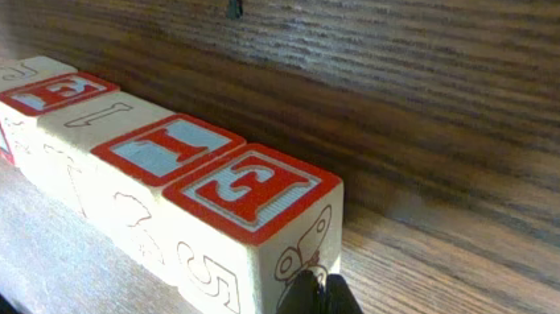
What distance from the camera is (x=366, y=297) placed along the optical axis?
0.382 feet

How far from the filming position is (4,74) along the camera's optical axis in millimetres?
165

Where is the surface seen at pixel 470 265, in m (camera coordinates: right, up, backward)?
(0.041, -0.024, -0.090)

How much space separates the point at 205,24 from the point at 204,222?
0.177 ft

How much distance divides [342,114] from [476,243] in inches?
1.56

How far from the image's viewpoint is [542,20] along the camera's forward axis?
62 mm

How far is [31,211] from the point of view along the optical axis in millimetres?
301

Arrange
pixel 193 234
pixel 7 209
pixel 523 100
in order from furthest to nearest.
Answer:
pixel 7 209, pixel 193 234, pixel 523 100

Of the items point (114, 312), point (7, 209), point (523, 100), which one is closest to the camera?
point (523, 100)

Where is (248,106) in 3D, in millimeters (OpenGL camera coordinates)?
(-8, 14, -115)

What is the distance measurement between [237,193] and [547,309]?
0.223 feet

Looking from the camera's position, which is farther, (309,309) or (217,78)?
(217,78)

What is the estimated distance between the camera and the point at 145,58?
13.7 centimetres

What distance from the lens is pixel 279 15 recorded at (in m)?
0.095

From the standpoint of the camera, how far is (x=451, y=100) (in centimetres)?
7.7

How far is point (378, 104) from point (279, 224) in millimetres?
32

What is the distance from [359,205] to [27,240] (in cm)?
32.0

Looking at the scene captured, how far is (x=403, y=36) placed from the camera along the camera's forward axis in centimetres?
7.8

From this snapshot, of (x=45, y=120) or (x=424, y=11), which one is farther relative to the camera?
(x=45, y=120)

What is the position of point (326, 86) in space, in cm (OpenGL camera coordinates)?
(1.1, 1.6, -9.5)

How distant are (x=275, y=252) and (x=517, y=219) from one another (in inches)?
1.85

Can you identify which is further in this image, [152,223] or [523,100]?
[152,223]

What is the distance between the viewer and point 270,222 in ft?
0.284
